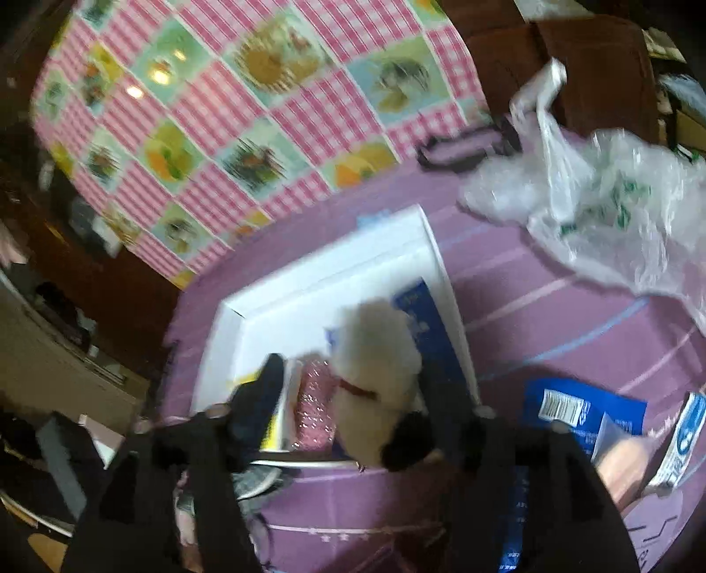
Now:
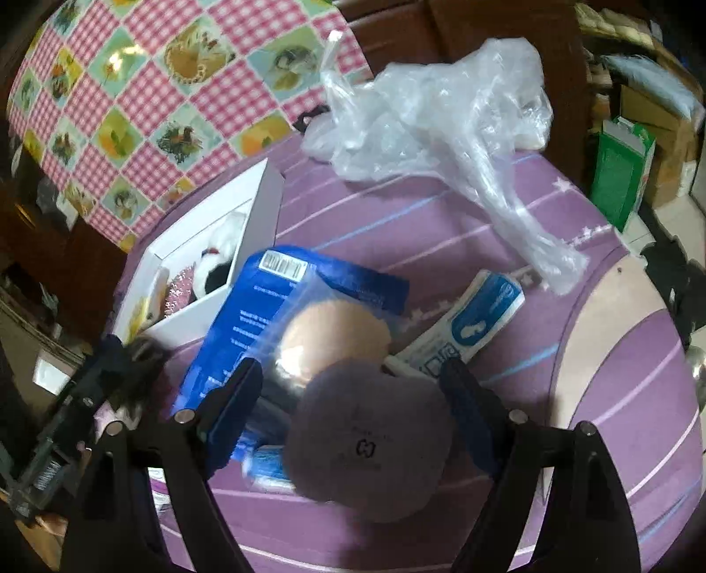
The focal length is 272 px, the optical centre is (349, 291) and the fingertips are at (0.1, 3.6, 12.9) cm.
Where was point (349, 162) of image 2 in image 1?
[572, 246]
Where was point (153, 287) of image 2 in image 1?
[284, 398]
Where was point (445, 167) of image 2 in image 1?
[686, 288]
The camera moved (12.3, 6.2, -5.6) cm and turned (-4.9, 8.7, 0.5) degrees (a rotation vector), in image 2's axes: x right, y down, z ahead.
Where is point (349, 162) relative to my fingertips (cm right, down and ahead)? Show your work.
Same point in image 1: (572, 246)
Lens distortion: too large to triangulate
Estimated depth ≈ 20.2 cm
Right of the camera ≈ 0.0 cm
Down from the camera ≈ -10.4 cm
Offset = (right, down, depth) - fingertips = (0.0, -10.4, 20.2) - (0.1, 3.6, 12.9) = (-0.1, -14.0, 7.3) cm
Between the fingers? no
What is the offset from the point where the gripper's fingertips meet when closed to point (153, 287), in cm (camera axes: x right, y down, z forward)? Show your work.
Same point in image 1: (284, 398)
Lens distortion: too large to triangulate
Estimated depth ≈ 22.5 cm
Right of the camera ≈ -20.1 cm
Down from the camera ≈ -0.4 cm
Offset = (right, down, depth) - fingertips = (-20.1, -0.4, 22.5) - (0.1, 3.6, 12.9) = (-20.2, -4.0, 9.6) cm
Between the fingers? no
